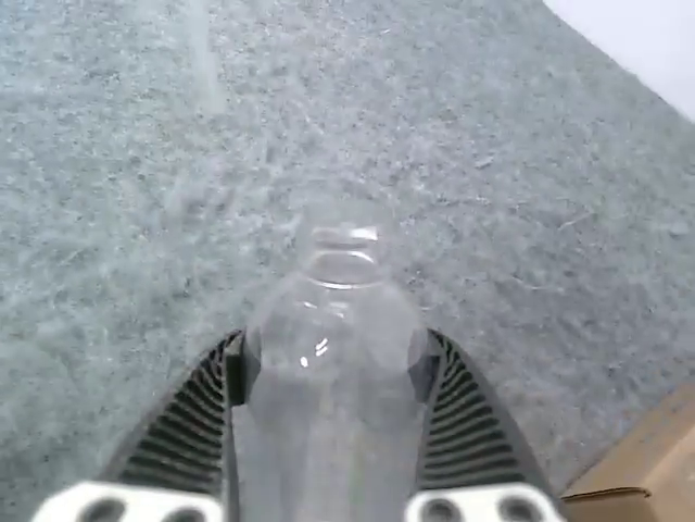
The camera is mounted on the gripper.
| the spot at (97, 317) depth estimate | 20.9 centimetres |
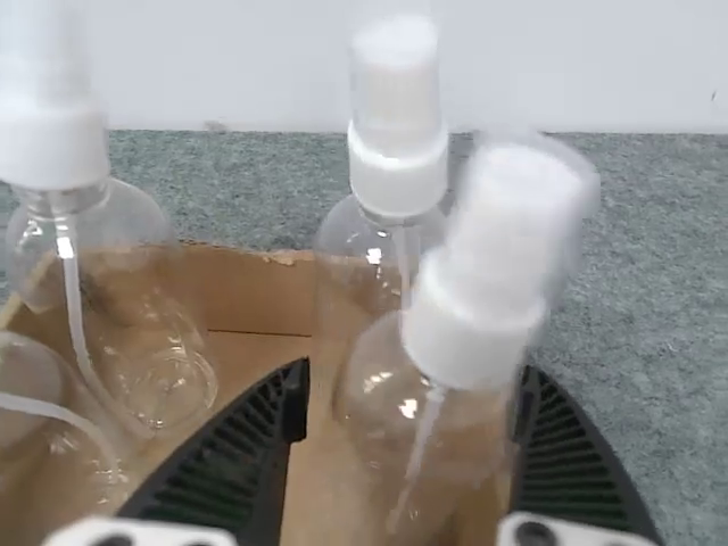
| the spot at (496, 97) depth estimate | 33.1 centimetres |
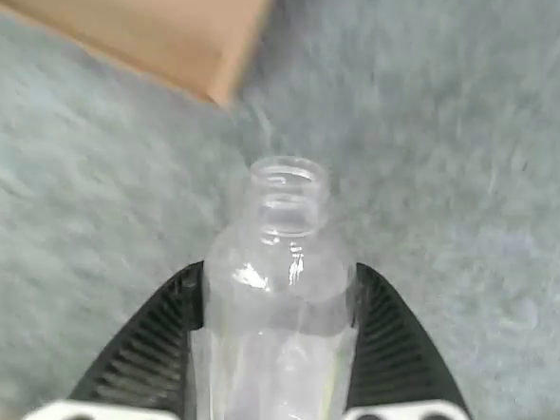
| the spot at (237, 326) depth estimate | 14.0 centimetres |
